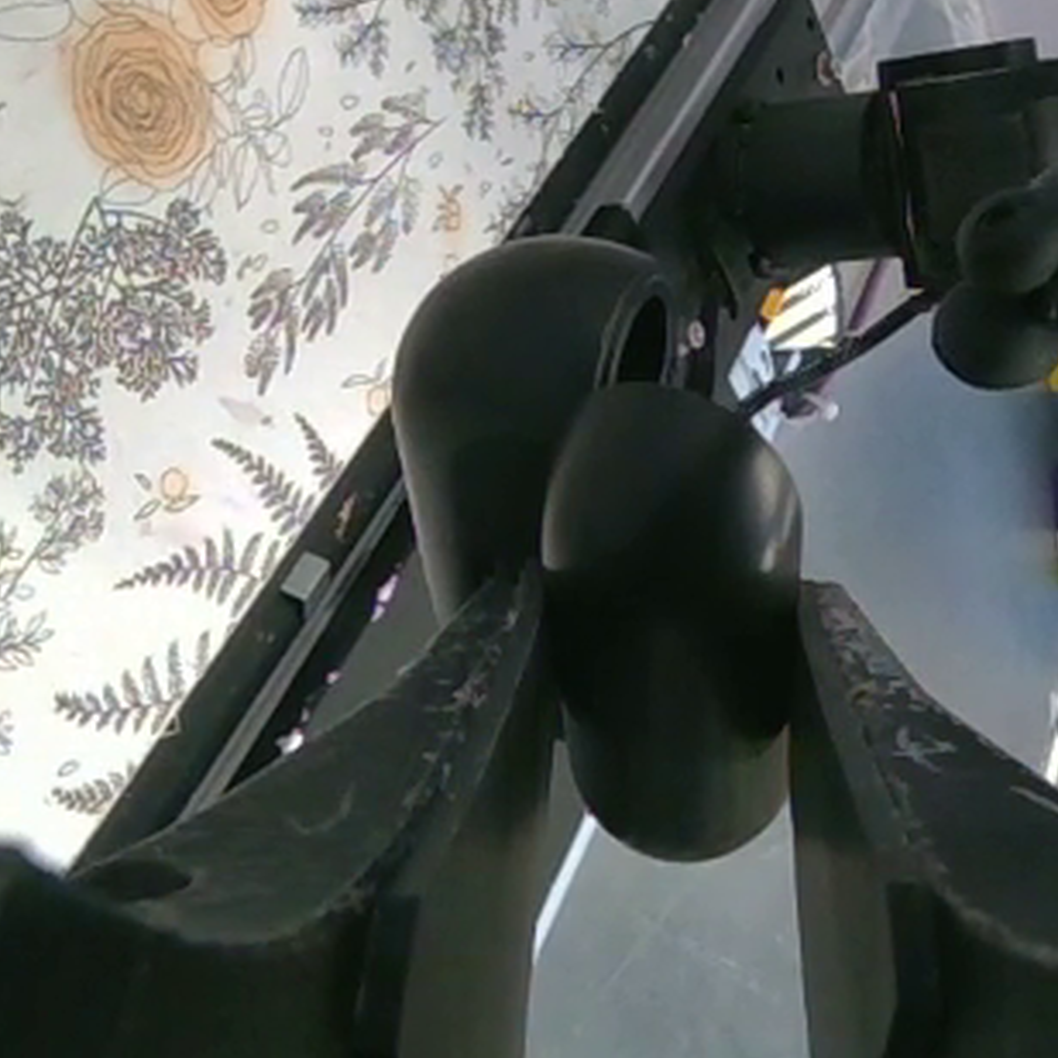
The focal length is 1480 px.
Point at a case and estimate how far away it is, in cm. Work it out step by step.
Pixel: (671, 599)
Endpoints: (551, 621), (795, 621)
Apparent size = 795 − 551 = 244 px
Physical size ≈ 2.2 cm
Distance from the camera = focal length × physical size / apparent size = 1480 × 2.2 / 244 = 13.3 cm
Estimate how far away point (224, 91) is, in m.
0.36
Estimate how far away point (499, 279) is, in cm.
14.0
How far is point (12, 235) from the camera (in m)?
0.31
